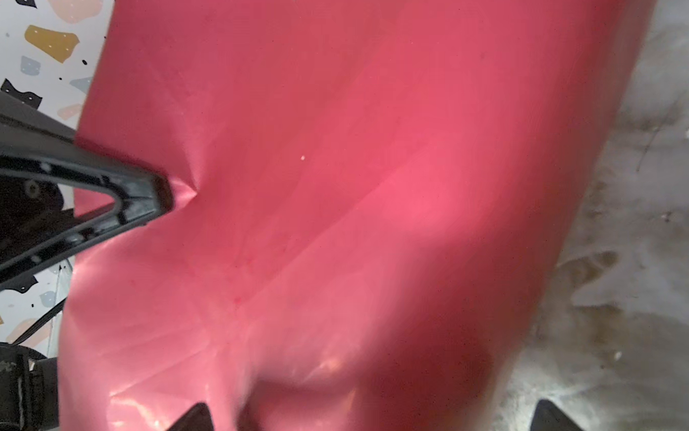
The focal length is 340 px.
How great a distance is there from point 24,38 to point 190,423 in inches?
24.63

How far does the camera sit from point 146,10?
11.5 cm

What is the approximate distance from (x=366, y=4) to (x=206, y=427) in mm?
109

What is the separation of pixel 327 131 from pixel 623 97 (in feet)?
0.332

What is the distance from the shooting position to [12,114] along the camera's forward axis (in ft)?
0.400

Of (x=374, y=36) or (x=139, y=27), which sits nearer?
(x=374, y=36)

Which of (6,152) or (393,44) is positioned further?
(6,152)

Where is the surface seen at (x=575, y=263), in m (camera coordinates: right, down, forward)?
(0.083, 0.016, 0.115)

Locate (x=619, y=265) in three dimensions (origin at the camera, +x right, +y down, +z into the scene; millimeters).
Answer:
(92, 16, 106)

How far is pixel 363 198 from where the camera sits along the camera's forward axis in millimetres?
89

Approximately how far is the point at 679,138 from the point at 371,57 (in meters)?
0.100

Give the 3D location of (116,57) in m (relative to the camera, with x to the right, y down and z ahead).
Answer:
(-0.073, -0.048, 0.119)

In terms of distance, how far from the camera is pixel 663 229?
9.9 cm

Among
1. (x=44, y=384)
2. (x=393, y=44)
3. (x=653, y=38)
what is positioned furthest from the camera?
(x=44, y=384)

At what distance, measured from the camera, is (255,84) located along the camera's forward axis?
0.352 ft

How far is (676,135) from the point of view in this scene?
0.099 metres

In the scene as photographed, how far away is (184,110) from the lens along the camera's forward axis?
11.9cm

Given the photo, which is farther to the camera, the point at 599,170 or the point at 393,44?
the point at 599,170

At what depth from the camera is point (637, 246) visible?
0.104 metres

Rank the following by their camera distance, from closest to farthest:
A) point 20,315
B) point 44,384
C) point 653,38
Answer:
point 653,38 < point 44,384 < point 20,315

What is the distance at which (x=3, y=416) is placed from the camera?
0.308 m

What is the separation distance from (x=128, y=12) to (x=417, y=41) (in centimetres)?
9.5

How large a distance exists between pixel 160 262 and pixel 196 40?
74mm
